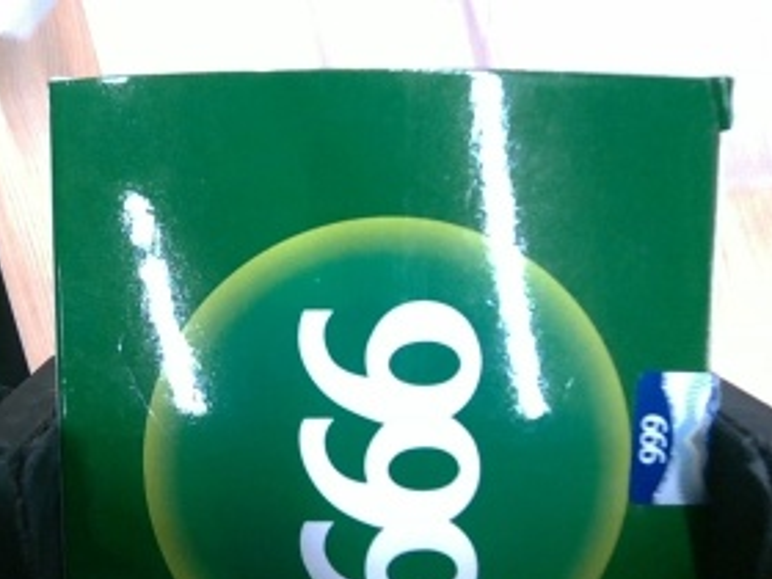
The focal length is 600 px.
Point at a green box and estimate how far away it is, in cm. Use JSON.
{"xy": [384, 255], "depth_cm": 6.8}
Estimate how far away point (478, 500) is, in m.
0.070
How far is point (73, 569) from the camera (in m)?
0.073
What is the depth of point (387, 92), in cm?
6.6
